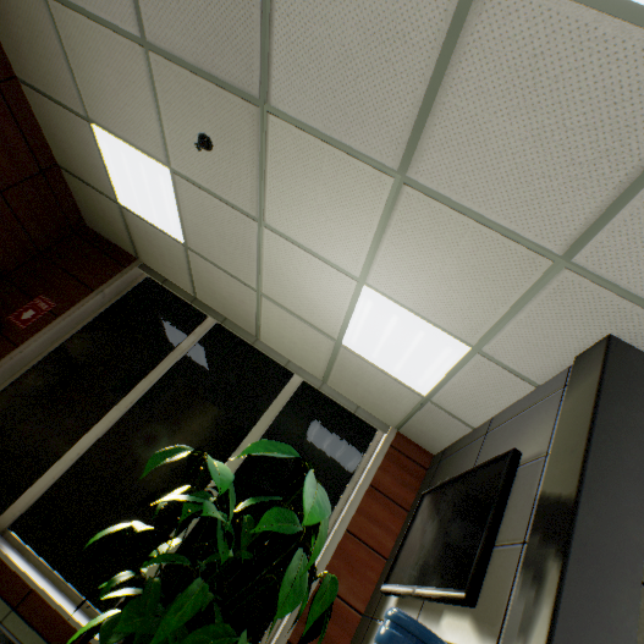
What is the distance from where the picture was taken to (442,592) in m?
2.13

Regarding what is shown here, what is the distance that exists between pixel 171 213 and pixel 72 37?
1.53m

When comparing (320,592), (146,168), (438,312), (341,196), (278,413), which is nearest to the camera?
(341,196)

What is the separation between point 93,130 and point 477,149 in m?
3.63

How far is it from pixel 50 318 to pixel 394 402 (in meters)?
4.12

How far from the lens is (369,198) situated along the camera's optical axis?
2.49 meters

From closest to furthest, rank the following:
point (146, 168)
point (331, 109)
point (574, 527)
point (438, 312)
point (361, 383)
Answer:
point (574, 527) → point (331, 109) → point (438, 312) → point (146, 168) → point (361, 383)

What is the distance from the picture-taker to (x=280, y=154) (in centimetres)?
264

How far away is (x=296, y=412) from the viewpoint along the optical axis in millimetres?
4712

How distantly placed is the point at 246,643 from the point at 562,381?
271 cm

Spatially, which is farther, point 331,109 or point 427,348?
point 427,348

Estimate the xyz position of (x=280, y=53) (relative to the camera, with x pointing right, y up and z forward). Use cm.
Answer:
(-23, 150, 213)

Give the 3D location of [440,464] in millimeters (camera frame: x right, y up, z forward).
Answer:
(1208, -1448, 4006)

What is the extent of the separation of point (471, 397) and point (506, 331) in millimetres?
928

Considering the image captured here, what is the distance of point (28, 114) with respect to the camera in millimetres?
4109

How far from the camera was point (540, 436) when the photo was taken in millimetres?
2359

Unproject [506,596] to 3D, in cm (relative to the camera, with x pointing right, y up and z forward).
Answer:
(84, -125, 181)

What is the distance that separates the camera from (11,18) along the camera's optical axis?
127 inches

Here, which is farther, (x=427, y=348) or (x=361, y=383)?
(x=361, y=383)

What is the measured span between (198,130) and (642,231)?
2.86m

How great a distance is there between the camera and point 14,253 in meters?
4.84

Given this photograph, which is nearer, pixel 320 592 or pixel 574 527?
pixel 574 527

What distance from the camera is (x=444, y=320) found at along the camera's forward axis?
2882 mm
